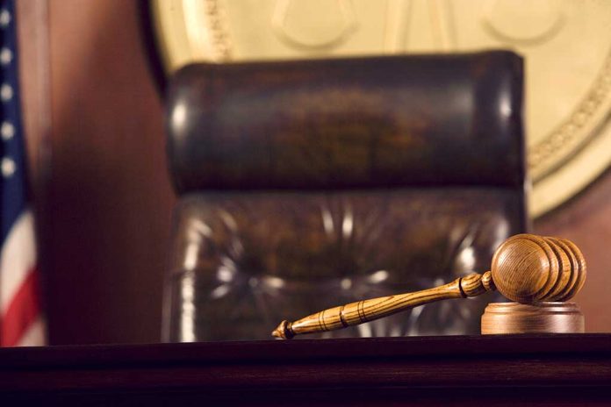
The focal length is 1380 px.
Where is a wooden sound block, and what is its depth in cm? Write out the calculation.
Pixel: (533, 318)
Edges: (482, 318), (584, 318)
Span in pixels = 584 - 482 = 102 px
Real span ≈ 9.5 cm
Distance = focal length * real span / span in pixels = 1380 * 9.5 / 102 = 128.5 cm
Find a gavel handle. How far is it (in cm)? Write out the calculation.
Pixel: (384, 306)
Edges: (271, 332), (491, 280)
Span in pixels = sqrt((491 - 271)^2 + (332 - 280)^2) = 226 px
Real span ≈ 21.5 cm
Distance = focal length * real span / span in pixels = 1380 * 21.5 / 226 = 131.3 cm
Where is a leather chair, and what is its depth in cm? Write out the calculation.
Pixel: (338, 188)
Edges: (175, 232), (522, 138)
Span in pixels = sqrt((522 - 175)^2 + (232 - 138)^2) = 360 px
Real span ≈ 53.5 cm
Distance = focal length * real span / span in pixels = 1380 * 53.5 / 360 = 205.1 cm
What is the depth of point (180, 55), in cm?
259.2
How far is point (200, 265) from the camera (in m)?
2.035
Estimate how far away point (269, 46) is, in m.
2.586
